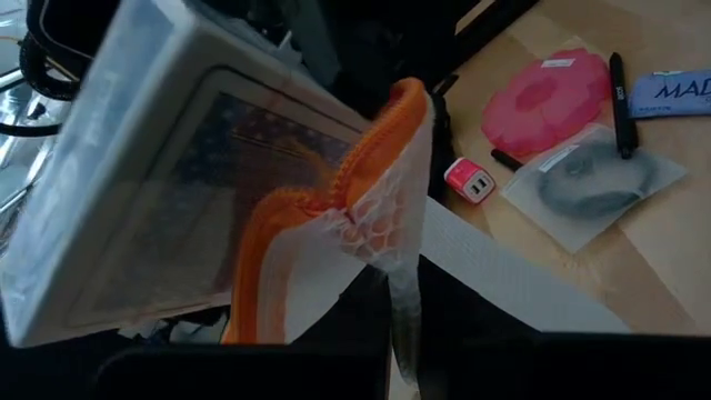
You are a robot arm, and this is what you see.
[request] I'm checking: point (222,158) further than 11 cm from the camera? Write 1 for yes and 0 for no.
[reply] 0
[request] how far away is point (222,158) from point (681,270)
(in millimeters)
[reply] 262
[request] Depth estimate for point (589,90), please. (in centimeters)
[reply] 32
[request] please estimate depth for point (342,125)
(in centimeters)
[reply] 8
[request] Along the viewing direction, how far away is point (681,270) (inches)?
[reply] 8
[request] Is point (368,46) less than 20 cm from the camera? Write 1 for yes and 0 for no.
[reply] 1
